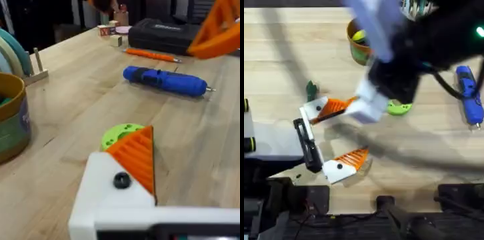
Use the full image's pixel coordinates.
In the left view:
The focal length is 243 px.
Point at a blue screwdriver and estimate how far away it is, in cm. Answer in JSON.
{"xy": [165, 79], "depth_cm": 56.2}
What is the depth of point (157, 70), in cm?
58.4
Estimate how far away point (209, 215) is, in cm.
10.3
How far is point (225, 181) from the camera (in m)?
0.369
